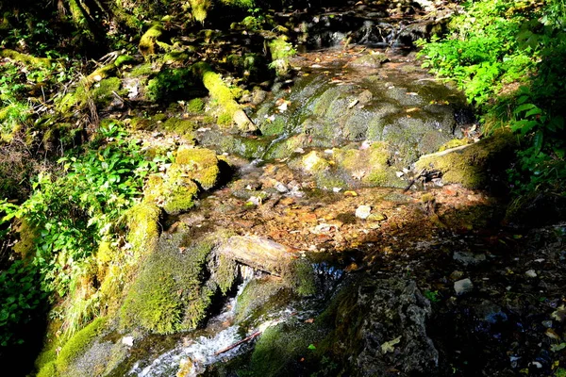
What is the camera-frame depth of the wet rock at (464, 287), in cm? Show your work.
Edges: (454, 290), (472, 282)
True size parallel to the image plane ~ 16.1 cm
Size in pixels = sqrt((472 - 454)**2 + (290 - 282)**2) = 20 px
Focal length ~ 370 px
Distance from the camera = focal length * true size / size in pixels = 370 * 16.1 / 20 = 297.9 cm
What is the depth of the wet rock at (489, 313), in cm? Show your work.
Edges: (478, 305), (505, 321)
True size parallel to the image plane ~ 22.7 cm
Size in pixels = sqrt((505 - 478)**2 + (321 - 305)**2) = 31 px
Distance from the camera = focal length * true size / size in pixels = 370 * 22.7 / 31 = 270.9 cm
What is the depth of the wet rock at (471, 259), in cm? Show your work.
Edges: (452, 257), (486, 260)
True size parallel to the image plane ~ 32.0 cm
Size in pixels = sqrt((486 - 452)**2 + (260 - 257)**2) = 34 px
Distance from the camera = focal length * true size / size in pixels = 370 * 32.0 / 34 = 348.2 cm
